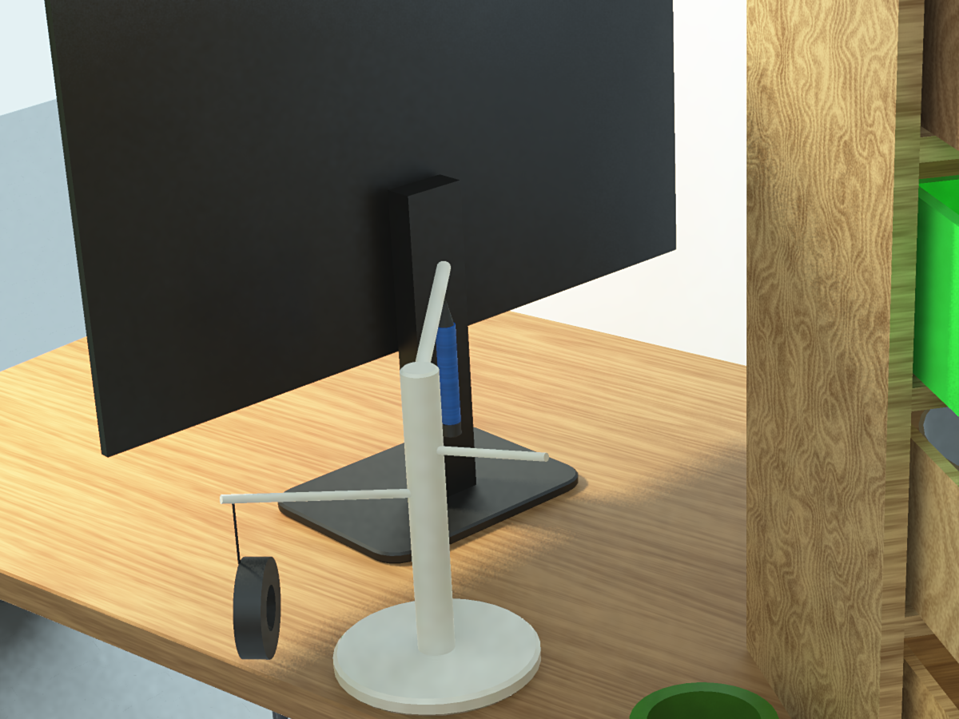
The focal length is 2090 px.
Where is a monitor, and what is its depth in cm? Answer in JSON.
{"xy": [344, 201], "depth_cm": 163.3}
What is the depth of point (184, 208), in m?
1.532
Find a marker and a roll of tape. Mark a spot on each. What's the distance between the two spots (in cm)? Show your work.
Marker: pixel (448, 374), depth ≈ 158.1 cm
Roll of tape: pixel (256, 608), depth ≈ 140.1 cm
Difference in the image plane ≈ 20.1 cm
Depth difference = 158.1 - 140.1 = 18.0 cm
Straight-line distance = √(difference in the image plane² + depth difference²) = √(20.1² + 18.0²) = 27.0 cm
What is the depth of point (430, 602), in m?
1.486
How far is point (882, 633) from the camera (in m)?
1.227
